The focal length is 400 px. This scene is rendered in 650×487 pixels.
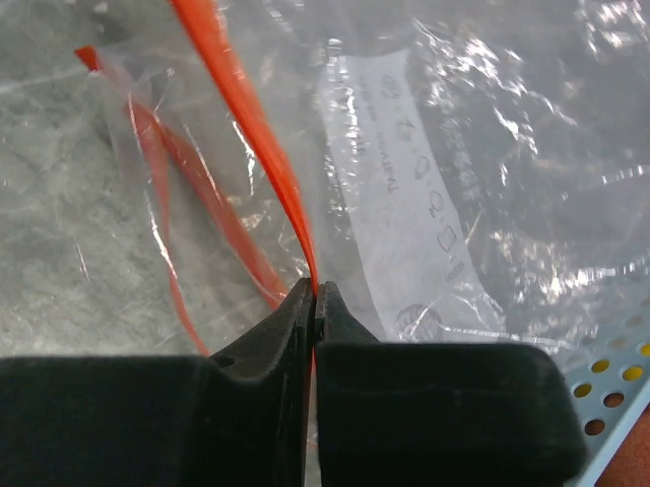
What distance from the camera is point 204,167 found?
195mm

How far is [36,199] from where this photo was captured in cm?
17.6

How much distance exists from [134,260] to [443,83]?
191 millimetres

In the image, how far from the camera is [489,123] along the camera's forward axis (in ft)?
0.78

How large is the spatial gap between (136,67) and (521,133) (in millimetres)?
218

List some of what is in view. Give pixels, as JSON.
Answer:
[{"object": "raised strip", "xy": [243, 122]}]

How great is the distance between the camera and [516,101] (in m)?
0.25

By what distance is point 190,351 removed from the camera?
0.621 ft

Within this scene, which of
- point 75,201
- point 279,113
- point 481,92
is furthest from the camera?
point 481,92

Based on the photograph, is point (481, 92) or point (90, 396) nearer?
point (90, 396)

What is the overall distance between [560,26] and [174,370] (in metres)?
0.32

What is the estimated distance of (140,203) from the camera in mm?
188

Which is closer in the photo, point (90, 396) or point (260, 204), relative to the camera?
point (90, 396)

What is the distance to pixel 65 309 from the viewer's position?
0.18 meters

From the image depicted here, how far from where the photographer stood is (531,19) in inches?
10.12

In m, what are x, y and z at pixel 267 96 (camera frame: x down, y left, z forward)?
(-0.074, 0.034, 0.206)

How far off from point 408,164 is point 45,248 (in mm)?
179

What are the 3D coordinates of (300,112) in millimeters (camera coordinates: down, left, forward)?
(-67, 17, 206)
